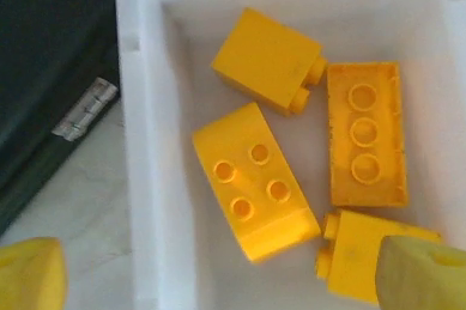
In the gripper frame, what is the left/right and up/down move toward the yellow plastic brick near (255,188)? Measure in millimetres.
15 to the right and 45 down
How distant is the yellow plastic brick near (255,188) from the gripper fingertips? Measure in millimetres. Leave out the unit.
93
